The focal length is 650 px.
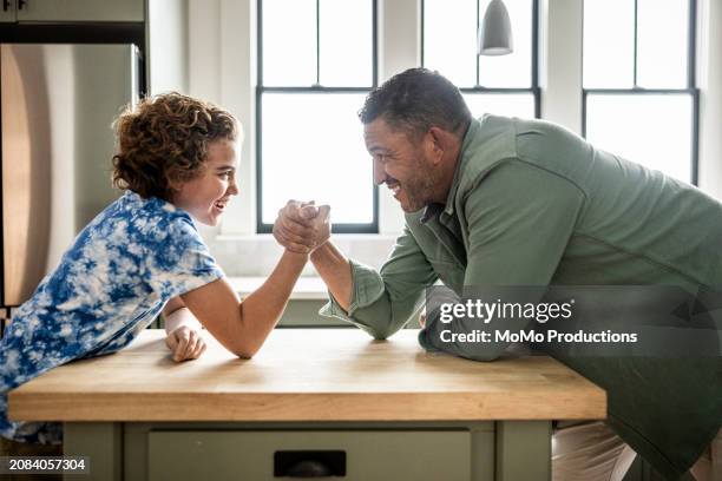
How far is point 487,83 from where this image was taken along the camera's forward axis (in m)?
3.92

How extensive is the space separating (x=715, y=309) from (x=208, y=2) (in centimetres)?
321

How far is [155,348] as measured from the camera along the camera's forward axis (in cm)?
132

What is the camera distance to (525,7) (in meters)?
3.92

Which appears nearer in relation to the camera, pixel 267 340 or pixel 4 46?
pixel 267 340

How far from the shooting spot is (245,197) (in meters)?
3.76

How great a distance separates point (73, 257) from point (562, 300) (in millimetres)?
973

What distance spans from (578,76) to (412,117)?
276cm

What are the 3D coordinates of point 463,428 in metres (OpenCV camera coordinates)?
(0.16, 0.29, 0.99)

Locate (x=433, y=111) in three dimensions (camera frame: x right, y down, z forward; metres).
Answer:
(0.15, -0.27, 1.37)

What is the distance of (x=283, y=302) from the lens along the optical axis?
1.22 metres

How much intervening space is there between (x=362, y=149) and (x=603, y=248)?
2727 mm

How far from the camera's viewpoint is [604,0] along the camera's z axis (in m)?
3.94

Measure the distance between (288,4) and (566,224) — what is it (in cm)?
312

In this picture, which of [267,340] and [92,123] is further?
[92,123]

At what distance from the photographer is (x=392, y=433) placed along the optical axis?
3.22ft

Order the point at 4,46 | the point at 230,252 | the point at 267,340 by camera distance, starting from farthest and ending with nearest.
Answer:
the point at 230,252, the point at 4,46, the point at 267,340

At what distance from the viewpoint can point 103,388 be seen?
97 centimetres

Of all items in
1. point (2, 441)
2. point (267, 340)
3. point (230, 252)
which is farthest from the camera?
point (230, 252)

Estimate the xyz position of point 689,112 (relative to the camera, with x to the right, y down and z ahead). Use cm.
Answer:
(202, -79, 398)

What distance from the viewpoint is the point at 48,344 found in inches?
45.4

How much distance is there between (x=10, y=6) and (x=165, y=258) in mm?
2348

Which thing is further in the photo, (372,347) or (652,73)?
(652,73)
